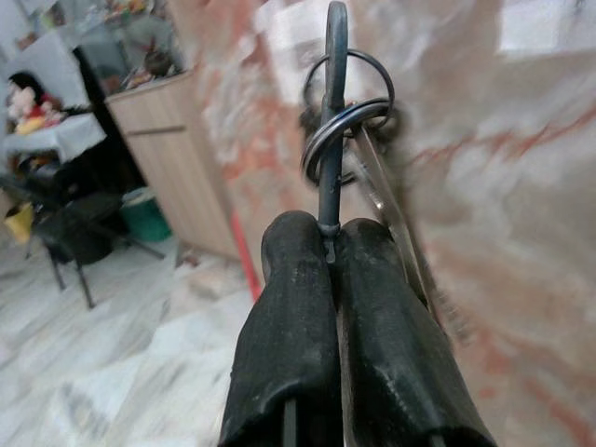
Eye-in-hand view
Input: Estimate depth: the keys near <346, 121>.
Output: 91 millimeters
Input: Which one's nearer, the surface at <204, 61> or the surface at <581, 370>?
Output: The surface at <581, 370>
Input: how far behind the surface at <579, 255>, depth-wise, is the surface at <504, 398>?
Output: 117 millimeters
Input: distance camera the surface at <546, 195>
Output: 294 millimeters
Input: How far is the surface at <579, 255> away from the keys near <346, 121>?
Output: 301 millimeters
